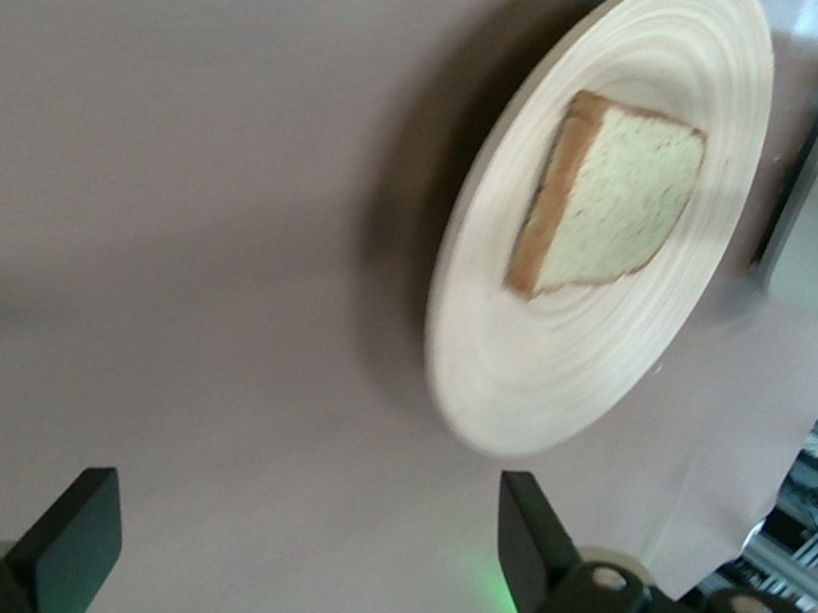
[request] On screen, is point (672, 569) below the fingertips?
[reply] Yes.
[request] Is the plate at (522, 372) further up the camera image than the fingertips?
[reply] Yes.
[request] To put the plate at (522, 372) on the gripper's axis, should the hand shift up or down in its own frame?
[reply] Move down.
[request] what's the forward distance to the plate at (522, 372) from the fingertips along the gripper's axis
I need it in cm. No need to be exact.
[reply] 24 cm in the pointing direction.
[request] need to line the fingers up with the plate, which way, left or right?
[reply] Looks like right.
